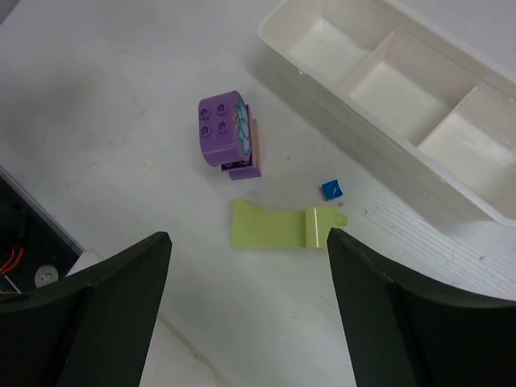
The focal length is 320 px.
> Which side edge of the image, left or right, would the white tray near (430, 102) reach first if pushed sideways along the shortest route out? Return JSON.
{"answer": "right"}
> If the picture loses rows of pixels from its top, does the yellow-green lego near (259, 229) outlast the purple brick near (224, 131)? Return JSON.
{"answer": "yes"}
> If you slide a card upward over the picture from the bottom, which of the purple brick near (224, 131) or the yellow-green lego near (259, 229) disappears later? Return JSON.
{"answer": "the purple brick"}
